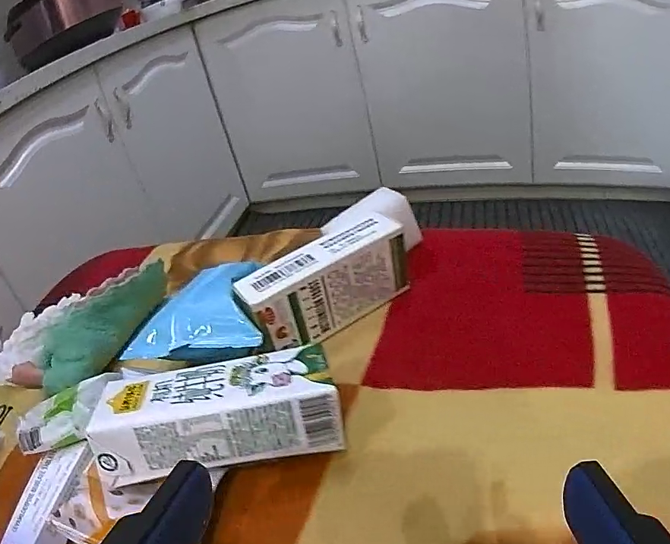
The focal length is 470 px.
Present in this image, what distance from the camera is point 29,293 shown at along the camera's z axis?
2.400 ft

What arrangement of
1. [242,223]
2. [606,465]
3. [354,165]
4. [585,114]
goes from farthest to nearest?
[242,223] > [354,165] > [585,114] > [606,465]

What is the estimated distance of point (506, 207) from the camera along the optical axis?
131.3 centimetres

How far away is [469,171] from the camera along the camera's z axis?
4.343 feet

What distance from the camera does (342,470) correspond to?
0.21 m

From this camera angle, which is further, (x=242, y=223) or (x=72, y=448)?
(x=242, y=223)

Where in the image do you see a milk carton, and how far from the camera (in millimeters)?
(216, 419), 191 millimeters

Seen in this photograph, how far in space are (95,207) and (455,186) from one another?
0.99m

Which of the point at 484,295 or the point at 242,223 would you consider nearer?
the point at 484,295

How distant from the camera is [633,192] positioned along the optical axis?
1.20m

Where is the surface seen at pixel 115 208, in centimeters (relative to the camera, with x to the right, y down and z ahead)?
(-49.3, -15.5, 96.8)

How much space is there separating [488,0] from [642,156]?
622 millimetres

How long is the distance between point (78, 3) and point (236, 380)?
116.7cm

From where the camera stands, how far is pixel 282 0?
112.9cm

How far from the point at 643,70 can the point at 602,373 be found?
118.4 cm

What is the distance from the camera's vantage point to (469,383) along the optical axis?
231 millimetres

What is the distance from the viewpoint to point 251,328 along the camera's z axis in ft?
0.81

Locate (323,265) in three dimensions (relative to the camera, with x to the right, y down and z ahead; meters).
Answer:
(-0.007, -0.003, 0.259)

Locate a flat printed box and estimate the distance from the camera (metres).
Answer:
(35, 514), 0.199 metres
